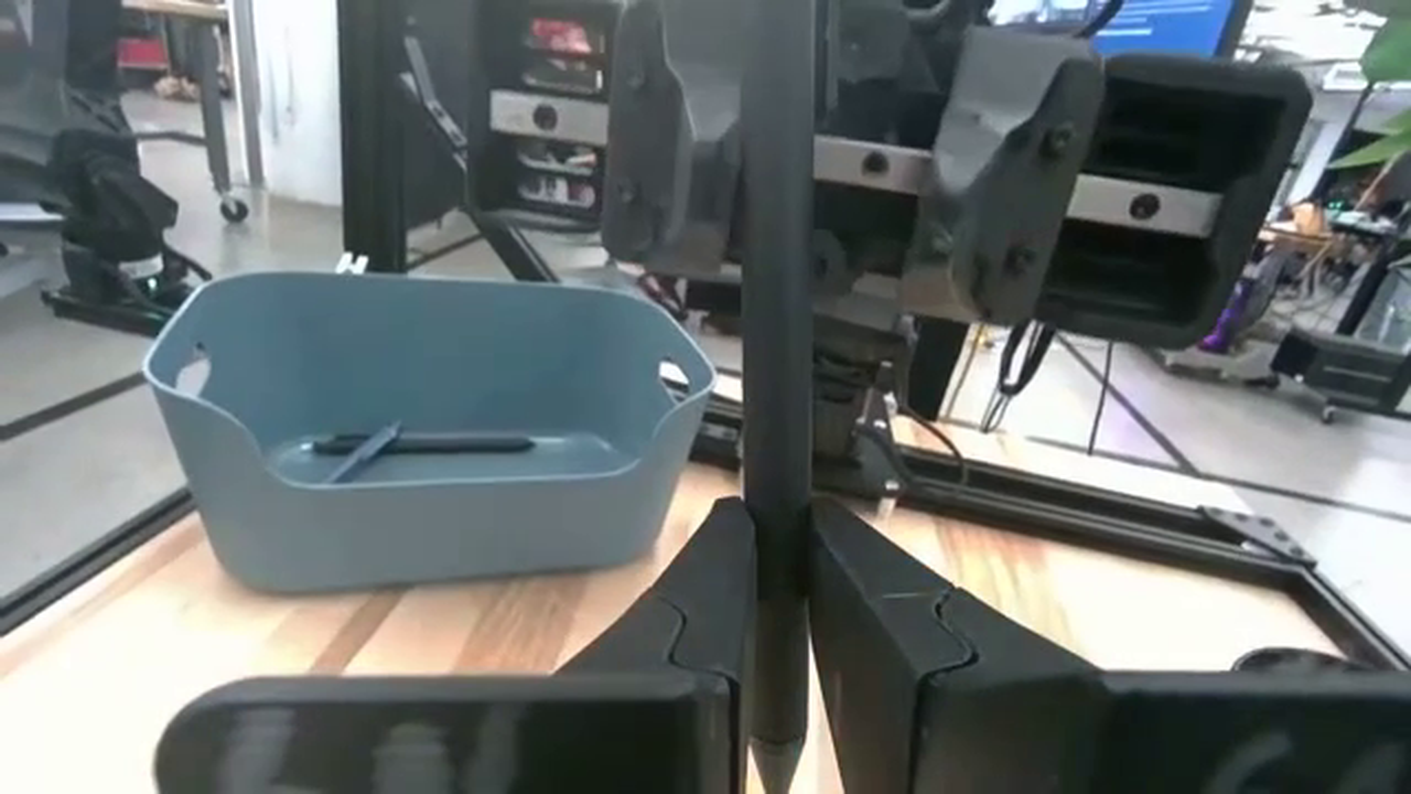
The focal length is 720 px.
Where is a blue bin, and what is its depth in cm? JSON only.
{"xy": [331, 353], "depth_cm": 46.2}
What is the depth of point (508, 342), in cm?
50.1
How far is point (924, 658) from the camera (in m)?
0.062
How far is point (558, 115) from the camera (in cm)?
17.4
